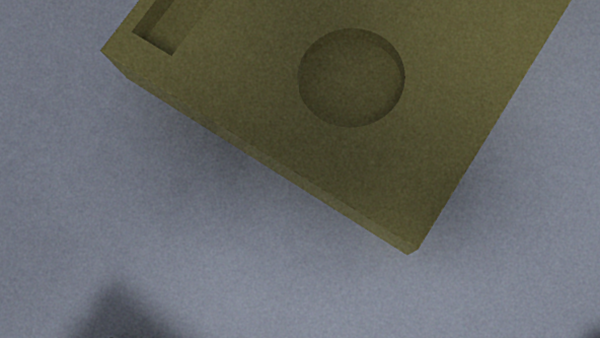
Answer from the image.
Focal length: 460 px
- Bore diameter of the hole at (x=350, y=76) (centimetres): 4.2
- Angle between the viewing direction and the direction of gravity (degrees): 16
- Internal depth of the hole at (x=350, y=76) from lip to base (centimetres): 0.8
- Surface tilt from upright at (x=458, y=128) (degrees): 90
